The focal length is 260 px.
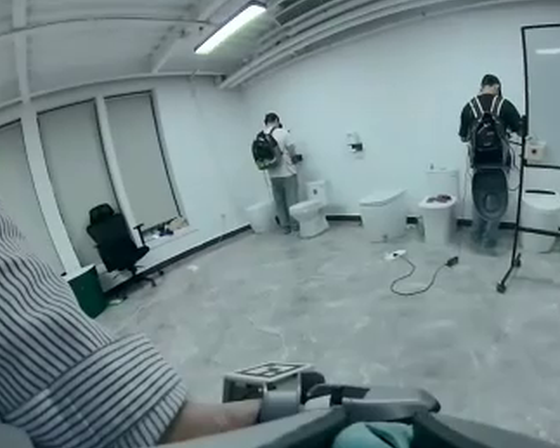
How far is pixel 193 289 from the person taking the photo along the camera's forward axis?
9.494ft

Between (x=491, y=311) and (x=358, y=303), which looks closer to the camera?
(x=491, y=311)

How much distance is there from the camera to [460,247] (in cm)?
209.3

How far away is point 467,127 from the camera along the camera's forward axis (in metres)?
1.88

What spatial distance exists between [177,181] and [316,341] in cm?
367.9

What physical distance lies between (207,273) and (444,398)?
2.91m

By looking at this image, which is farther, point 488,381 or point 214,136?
point 214,136

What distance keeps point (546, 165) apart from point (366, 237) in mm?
2124

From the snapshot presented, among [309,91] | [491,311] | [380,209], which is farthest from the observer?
[309,91]

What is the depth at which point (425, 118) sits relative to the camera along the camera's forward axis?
9.005ft

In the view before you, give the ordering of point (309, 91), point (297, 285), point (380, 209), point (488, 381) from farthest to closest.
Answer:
point (309, 91), point (380, 209), point (297, 285), point (488, 381)

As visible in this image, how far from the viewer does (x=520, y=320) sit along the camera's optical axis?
37.77 inches

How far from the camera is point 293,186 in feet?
12.66

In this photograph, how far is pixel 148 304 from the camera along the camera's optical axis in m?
2.86

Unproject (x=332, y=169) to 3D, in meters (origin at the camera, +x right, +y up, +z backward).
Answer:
(0.735, 0.824, -3.924)

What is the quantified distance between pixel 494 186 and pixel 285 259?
2246 millimetres

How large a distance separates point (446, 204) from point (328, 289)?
4.751 feet

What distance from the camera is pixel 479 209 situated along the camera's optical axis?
1.86 metres

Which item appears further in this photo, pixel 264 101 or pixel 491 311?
pixel 264 101

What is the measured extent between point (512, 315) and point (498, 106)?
5.594 ft

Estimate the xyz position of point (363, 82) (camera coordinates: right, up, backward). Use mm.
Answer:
(948, 1884, -3239)

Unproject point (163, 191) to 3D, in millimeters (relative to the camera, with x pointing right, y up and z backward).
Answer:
(-1823, 527, -4356)

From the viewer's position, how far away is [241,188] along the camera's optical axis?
4.99 metres
